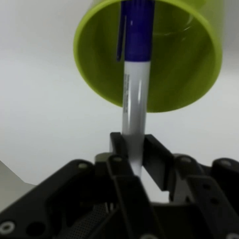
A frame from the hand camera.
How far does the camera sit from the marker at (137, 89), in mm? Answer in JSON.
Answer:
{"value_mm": 151}
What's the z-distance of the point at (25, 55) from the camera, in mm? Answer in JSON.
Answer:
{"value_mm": 307}
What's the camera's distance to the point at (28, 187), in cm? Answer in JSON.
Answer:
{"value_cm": 102.7}
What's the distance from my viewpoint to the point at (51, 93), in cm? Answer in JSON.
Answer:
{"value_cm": 35.5}
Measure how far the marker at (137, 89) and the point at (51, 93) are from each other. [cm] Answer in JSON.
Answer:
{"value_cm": 23.3}
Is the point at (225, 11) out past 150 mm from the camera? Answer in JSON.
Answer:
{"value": true}
